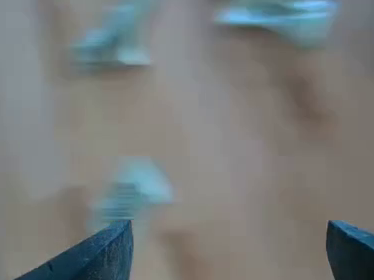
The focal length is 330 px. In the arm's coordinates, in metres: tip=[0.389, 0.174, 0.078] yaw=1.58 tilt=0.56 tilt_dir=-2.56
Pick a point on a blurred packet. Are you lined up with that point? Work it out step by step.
Blurred packet: pixel (132, 191)
Going straight down, the gripper lands at: (269, 224)
Gap right in the image ~ -0.086 m
Gap up in the image ~ 0.020 m
Image right, in the arm's axes = (cos(yaw), sin(yaw)) = (cos(1.58), sin(1.58)) = (-0.009, 1.000)
Image up, in the arm's axes = (-sin(yaw), cos(yaw)) = (-1.000, -0.009)
Move = gap right * image right + gap up * image up = -0.086 * (-0.009, 1.000) + 0.020 * (-1.000, -0.009) = (-0.019, -0.086) m
New position = tip + move = (0.389, 0.174) + (-0.019, -0.086) = (0.370, 0.088) m
Distance to move = sqrt((-0.019)**2 + (-0.086)**2) = 0.088 m
Lined up (within 0.02 m)? 0.088 >= 0.02, so no
